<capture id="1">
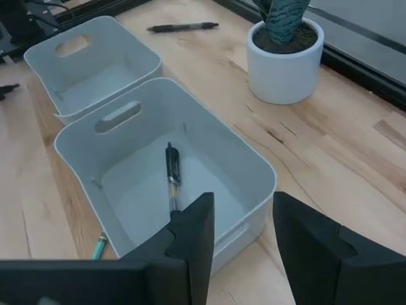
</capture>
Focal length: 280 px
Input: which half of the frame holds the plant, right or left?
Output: right
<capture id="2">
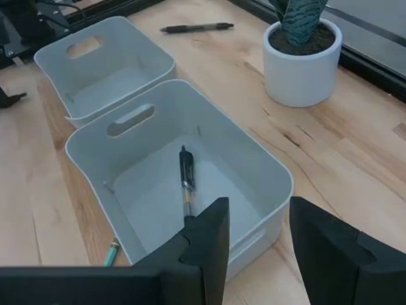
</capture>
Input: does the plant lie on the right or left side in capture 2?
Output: right
